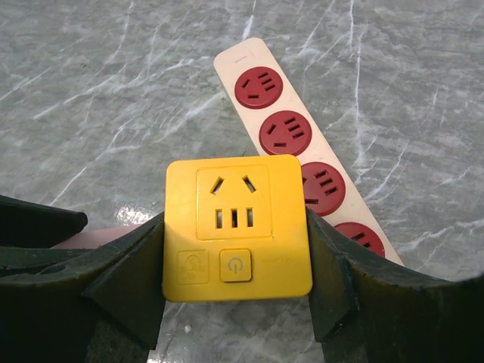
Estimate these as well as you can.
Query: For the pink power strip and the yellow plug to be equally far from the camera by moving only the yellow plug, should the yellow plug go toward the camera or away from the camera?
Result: away from the camera
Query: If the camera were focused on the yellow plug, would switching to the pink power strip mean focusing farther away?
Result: yes
